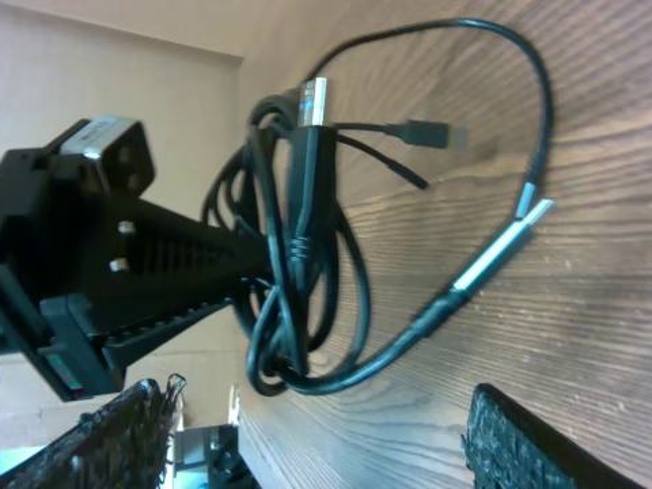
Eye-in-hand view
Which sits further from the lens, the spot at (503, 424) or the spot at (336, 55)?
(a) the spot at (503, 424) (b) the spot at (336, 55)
(b)
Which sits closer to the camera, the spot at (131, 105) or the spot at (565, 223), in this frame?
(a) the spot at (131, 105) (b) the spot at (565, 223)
(b)
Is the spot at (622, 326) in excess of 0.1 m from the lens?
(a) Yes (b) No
(a)
